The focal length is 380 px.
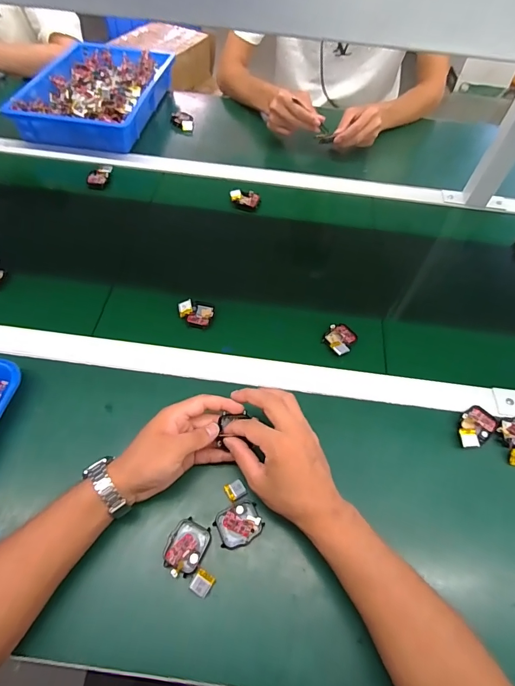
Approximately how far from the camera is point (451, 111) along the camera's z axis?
2.248m

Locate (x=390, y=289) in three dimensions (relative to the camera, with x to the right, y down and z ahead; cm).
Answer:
(32.8, -13.2, 94.7)

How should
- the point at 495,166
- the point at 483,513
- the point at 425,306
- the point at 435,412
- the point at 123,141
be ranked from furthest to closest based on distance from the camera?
the point at 425,306 > the point at 123,141 > the point at 495,166 > the point at 435,412 > the point at 483,513

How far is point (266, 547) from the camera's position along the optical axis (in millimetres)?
396

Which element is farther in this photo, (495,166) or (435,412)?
(495,166)

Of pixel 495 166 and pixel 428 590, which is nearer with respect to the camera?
pixel 428 590

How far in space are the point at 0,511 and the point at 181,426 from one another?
0.209 m

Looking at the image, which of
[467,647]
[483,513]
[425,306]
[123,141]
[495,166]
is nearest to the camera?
[467,647]

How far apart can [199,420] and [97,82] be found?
81.2 cm

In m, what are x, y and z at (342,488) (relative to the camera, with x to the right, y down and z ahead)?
(0.098, 0.168, 0.444)

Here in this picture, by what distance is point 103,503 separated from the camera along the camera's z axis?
360mm

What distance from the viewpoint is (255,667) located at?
1.144ft

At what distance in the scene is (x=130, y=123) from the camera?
0.712m

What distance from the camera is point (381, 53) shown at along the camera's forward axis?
86.2cm

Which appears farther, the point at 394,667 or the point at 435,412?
the point at 435,412

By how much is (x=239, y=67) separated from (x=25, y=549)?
38.08 inches

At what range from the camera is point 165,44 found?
6.401ft

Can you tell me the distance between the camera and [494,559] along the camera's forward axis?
40.6cm

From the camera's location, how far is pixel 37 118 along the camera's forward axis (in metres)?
0.710

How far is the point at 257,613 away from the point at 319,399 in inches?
9.37

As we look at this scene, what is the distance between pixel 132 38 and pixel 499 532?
8.336 ft

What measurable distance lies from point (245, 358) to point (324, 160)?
1.766 feet

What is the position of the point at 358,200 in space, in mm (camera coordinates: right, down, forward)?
(195, -276, 742)
